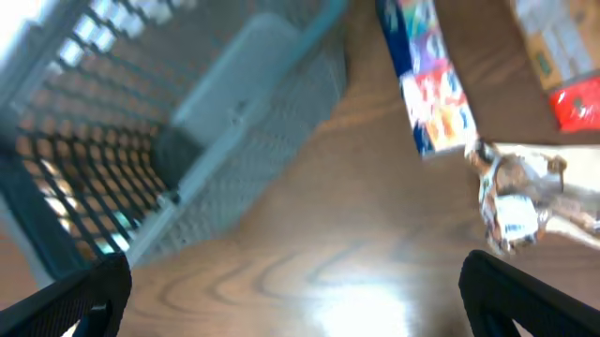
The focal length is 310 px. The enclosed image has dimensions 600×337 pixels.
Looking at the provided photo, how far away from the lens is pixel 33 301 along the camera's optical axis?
63mm

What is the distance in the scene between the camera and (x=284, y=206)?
20.31 inches

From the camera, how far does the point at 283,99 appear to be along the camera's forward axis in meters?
0.292

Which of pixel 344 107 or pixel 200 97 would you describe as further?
pixel 200 97

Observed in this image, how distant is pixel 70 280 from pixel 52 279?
11.75 inches

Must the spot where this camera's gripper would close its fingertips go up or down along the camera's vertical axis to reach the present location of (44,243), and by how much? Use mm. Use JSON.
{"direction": "down", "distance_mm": 46}

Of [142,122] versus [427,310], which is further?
[142,122]

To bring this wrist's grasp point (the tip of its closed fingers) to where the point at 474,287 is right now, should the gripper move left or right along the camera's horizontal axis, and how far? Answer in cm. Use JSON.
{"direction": "right", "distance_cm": 4.8}

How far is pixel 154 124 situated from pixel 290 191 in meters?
0.277

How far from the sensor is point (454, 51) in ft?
1.486

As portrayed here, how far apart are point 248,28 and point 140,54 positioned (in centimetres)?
18.6

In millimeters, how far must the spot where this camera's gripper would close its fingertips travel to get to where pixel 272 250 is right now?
436

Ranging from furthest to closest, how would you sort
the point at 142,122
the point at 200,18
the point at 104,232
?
the point at 142,122, the point at 200,18, the point at 104,232

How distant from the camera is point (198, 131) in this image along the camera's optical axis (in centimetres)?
55.4

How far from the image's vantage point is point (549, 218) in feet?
1.178

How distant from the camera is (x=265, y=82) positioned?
0.779 ft

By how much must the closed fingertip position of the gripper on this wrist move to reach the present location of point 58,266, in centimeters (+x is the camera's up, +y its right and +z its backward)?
(-6.6, -24.3, -21.2)

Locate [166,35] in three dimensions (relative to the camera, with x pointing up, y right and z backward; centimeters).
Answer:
(19.7, -19.5, -45.0)

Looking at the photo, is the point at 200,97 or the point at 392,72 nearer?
the point at 392,72

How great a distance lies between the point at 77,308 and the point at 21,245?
33.3cm

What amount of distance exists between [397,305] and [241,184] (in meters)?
0.291

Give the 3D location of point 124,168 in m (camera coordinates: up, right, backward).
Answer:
(-0.003, -0.289, -0.506)

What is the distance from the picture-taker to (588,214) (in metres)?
0.352

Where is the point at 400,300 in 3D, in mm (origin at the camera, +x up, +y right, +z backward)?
(-196, 152, -445)

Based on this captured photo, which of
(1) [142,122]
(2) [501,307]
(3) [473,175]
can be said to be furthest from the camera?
(1) [142,122]

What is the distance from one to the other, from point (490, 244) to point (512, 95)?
211mm

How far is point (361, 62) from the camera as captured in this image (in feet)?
1.632
